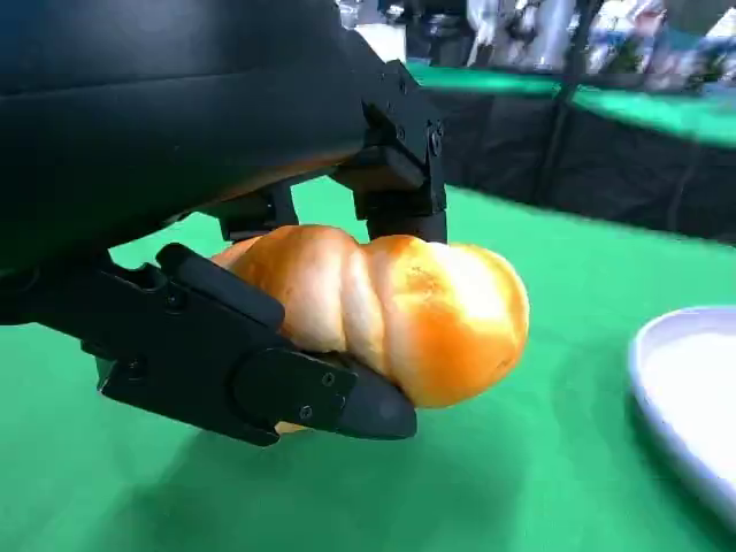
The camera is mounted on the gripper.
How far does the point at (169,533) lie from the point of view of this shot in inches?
~5.8 in
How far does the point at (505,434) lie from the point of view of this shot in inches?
~7.8 in
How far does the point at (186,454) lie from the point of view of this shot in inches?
~6.9 in
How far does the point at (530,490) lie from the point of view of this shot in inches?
~6.7 in
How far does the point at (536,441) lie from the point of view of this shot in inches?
~7.7 in
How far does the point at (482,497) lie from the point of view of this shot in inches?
~6.6 in
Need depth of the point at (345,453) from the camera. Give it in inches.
~7.2 in
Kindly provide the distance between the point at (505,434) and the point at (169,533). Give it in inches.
~5.3 in
